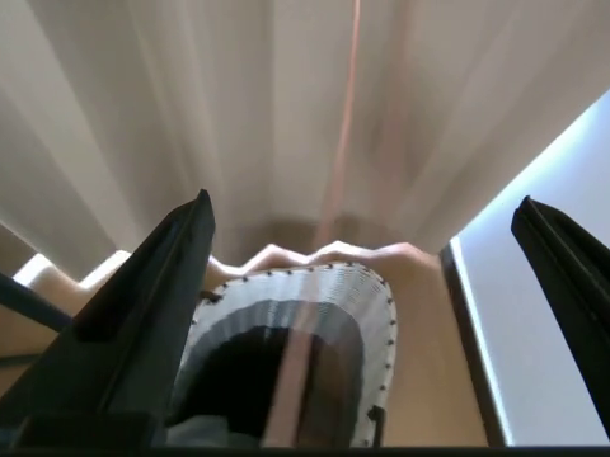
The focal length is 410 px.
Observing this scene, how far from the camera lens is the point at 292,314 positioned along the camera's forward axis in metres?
0.845

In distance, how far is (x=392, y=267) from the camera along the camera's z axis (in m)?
1.140

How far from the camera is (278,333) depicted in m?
0.910

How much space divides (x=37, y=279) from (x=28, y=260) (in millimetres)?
90

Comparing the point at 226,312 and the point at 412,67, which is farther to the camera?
the point at 226,312

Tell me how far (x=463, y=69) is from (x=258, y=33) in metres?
0.323

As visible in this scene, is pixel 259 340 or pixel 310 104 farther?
pixel 259 340

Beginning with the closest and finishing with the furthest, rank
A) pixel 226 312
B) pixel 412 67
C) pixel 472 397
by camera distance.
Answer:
pixel 412 67, pixel 226 312, pixel 472 397

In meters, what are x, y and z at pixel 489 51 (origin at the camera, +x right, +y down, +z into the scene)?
(0.274, -0.262, 0.588)

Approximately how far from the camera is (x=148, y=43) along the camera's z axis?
47.0 cm

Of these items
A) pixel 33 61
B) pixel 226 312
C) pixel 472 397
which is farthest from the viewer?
pixel 472 397

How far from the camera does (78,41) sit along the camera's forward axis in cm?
44.8

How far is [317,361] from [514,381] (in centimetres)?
44.7

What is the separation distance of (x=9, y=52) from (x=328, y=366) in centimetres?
75.4

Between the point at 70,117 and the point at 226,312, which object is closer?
the point at 70,117

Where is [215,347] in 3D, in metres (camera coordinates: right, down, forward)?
(-0.180, 0.244, 0.861)

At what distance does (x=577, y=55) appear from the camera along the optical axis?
0.563m

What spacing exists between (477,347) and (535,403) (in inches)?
8.07

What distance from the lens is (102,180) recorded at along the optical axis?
2.253ft

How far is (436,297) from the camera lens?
1.120m

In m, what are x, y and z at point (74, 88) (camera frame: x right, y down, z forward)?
(-0.268, -0.164, 0.503)

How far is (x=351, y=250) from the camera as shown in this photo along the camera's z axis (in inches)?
45.30

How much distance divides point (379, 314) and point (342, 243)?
18.69 inches
